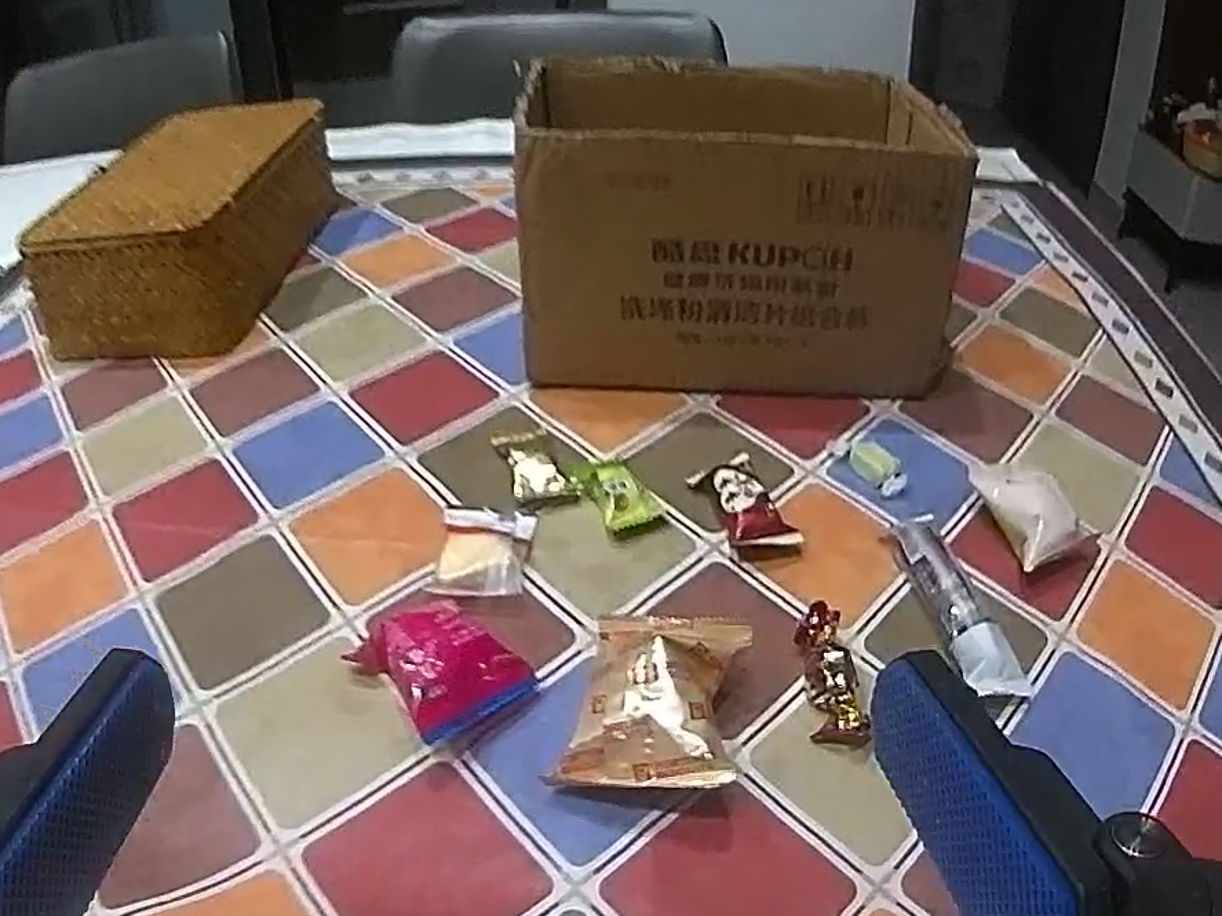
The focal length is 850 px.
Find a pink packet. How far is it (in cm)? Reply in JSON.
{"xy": [444, 665], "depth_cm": 29.4}
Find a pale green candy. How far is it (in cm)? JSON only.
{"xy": [874, 462], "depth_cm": 39.7}
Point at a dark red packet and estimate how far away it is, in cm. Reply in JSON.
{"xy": [747, 507], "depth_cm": 36.5}
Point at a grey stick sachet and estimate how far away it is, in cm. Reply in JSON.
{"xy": [954, 604], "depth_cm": 31.6}
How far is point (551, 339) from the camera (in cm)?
45.0
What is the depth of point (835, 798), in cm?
27.0
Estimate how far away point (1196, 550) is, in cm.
33.5
